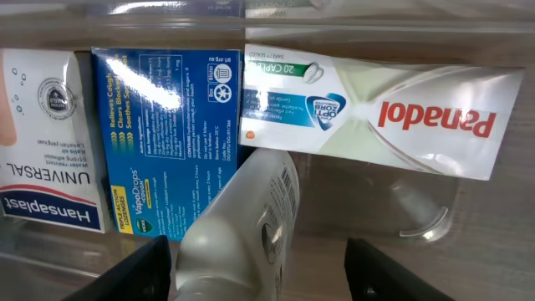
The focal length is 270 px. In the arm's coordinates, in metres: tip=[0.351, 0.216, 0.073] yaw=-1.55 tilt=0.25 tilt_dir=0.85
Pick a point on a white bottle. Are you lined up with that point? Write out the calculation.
White bottle: at (235, 246)
Where the gripper would land: (264, 249)
Offset right in the picture ≈ -0.007 m
Offset up in the picture ≈ 0.008 m
Picture right, in the arm's axes = (cos(yaw), sin(yaw)) = (cos(-1.55), sin(-1.55)) = (0.021, -1.000)
Picture up, in the arm's axes = (-sin(yaw), cos(yaw)) = (1.000, 0.021)
Move = offset right × picture right + offset up × picture up = -0.007 × (0.021, -1.000) + 0.008 × (1.000, 0.021) = (0.008, 0.007) m
New position = tip + move = (0.351, 0.216) + (0.008, 0.007) = (0.359, 0.223) m
Length of the move = √(0.008² + 0.007²) = 0.011 m
Lined up (within 0.02 m)? 0.011 < 0.02, so yes
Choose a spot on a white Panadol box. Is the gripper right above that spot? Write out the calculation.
White Panadol box: at (415, 117)
Where the gripper would land: (264, 249)
Offset right in the picture ≈ 0.058 m
Offset up in the picture ≈ 0.042 m
Picture right, in the arm's axes = (cos(yaw), sin(yaw)) = (cos(-1.55), sin(-1.55)) = (0.021, -1.000)
Picture up, in the arm's axes = (-sin(yaw), cos(yaw)) = (1.000, 0.021)
Move = offset right × picture right + offset up × picture up = 0.058 × (0.021, -1.000) + 0.042 × (1.000, 0.021) = (0.043, -0.057) m
New position = tip + move = (0.351, 0.216) + (0.043, -0.057) = (0.394, 0.159) m
Length of the move = √(0.043² + (-0.057)²) = 0.071 m
Lined up (within 0.02 m)? 0.071 ≥ 0.02, so no
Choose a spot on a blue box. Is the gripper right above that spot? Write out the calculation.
Blue box: at (168, 90)
Where the gripper would land: (264, 249)
Offset right in the picture ≈ -0.059 m
Offset up in the picture ≈ 0.052 m
Picture right, in the arm's axes = (cos(yaw), sin(yaw)) = (cos(-1.55), sin(-1.55)) = (0.021, -1.000)
Picture up, in the arm's axes = (-sin(yaw), cos(yaw)) = (1.000, 0.021)
Move = offset right × picture right + offset up × picture up = -0.059 × (0.021, -1.000) + 0.052 × (1.000, 0.021) = (0.051, 0.060) m
New position = tip + move = (0.351, 0.216) + (0.051, 0.060) = (0.402, 0.276) m
Length of the move = √(0.051² + 0.060²) = 0.079 m
Lined up (within 0.02 m)? 0.079 ≥ 0.02, so no
